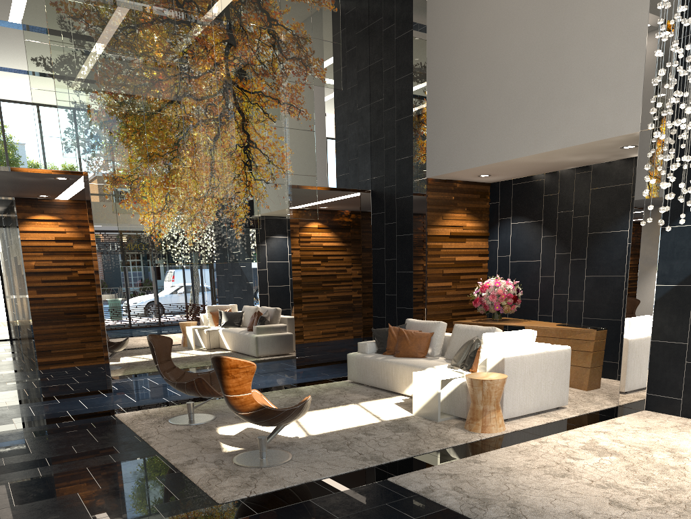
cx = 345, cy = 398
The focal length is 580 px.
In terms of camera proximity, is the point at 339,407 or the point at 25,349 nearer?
the point at 339,407

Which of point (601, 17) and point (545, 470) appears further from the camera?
point (601, 17)

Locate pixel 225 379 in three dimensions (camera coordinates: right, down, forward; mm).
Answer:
(-911, -151, 4400)

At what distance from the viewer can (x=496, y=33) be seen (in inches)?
278

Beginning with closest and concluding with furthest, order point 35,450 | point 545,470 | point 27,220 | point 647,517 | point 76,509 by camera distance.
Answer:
point 647,517 → point 76,509 → point 545,470 → point 35,450 → point 27,220

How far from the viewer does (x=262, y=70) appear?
23.9ft

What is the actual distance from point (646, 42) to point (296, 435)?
5.15 meters

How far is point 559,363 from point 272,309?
4.50 m

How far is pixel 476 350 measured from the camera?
20.5 feet

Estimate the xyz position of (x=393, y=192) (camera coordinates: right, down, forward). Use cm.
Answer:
(74, -323, 908)

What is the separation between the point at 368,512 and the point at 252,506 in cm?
79

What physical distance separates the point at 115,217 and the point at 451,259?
480 centimetres

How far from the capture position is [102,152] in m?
6.46

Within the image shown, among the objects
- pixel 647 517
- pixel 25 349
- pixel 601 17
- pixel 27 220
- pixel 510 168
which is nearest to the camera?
pixel 647 517

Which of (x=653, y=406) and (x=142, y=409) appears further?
(x=142, y=409)

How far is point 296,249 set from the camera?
12.2 meters

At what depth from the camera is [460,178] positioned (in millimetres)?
8503

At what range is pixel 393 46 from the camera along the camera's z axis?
8622mm

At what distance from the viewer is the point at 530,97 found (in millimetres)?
6779

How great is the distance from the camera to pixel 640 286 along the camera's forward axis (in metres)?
6.00

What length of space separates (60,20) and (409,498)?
608 cm

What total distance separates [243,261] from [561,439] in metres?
4.57

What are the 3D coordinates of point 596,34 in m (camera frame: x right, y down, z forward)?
(2.60, -3.77, 6.02)
